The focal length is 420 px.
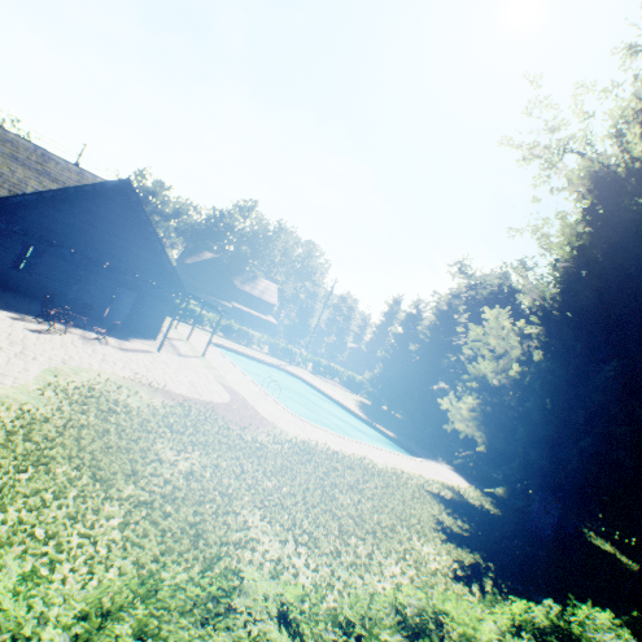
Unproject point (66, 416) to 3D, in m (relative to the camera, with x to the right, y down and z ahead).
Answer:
(-5.84, 2.17, 9.53)

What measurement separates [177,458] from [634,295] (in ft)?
56.8

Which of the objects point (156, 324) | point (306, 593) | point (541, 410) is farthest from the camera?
point (156, 324)

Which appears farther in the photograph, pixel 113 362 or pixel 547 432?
pixel 547 432

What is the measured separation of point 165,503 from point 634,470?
49.2ft

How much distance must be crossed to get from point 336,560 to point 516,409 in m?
12.7

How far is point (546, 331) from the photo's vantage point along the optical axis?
19555 mm

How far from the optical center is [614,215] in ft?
56.8

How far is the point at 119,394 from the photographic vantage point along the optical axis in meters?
12.6

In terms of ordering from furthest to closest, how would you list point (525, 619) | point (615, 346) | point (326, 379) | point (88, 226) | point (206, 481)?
point (326, 379) > point (88, 226) > point (615, 346) > point (206, 481) > point (525, 619)

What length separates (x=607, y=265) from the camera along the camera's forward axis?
18.1m

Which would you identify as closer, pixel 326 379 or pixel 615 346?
pixel 615 346

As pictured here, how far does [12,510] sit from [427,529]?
10.9 m

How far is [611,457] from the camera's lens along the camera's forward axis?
1643 centimetres

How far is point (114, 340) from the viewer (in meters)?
19.7

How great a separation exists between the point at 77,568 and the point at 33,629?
3409 mm

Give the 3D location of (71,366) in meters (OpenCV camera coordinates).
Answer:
(-8.00, 1.43, 13.20)

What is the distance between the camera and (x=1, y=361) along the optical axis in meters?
11.0

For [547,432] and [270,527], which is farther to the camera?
[547,432]

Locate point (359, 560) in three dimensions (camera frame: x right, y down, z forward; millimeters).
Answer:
(798, 5024, 9212)

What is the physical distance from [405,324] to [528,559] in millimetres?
29656

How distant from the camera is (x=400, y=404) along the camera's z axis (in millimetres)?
38250

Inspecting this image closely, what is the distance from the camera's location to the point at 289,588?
3.98 metres
